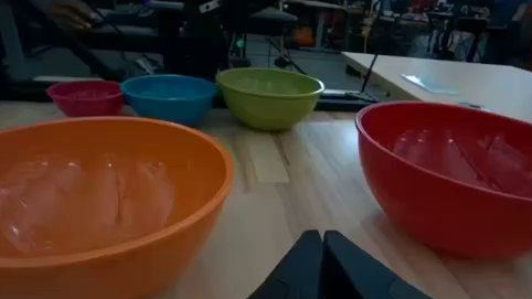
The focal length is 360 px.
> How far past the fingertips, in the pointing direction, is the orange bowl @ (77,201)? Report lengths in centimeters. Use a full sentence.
Along the gripper's pointing direction, the orange bowl @ (77,201) lies ahead of the fingertips by 20.2 centimeters.
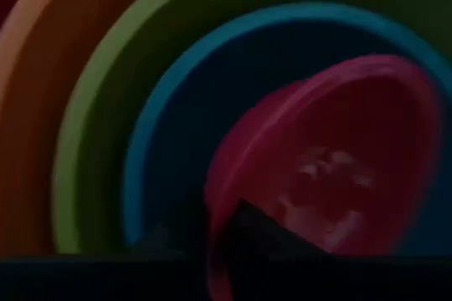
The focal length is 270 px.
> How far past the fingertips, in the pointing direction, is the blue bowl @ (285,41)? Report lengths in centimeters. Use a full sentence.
Along the gripper's pointing direction, the blue bowl @ (285,41) lies ahead of the fingertips by 4.3 centimeters.
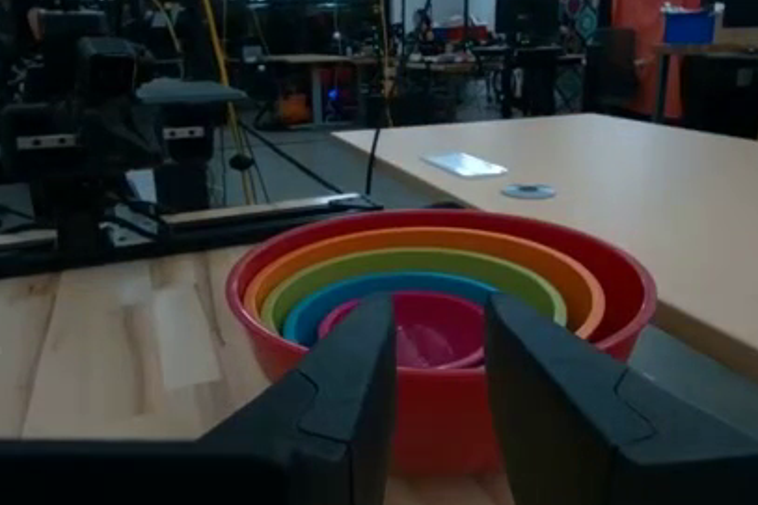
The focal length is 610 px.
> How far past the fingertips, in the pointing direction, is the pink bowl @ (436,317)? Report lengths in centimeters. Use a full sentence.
Along the gripper's pointing direction, the pink bowl @ (436,317) lies ahead of the fingertips by 28.3 centimeters.
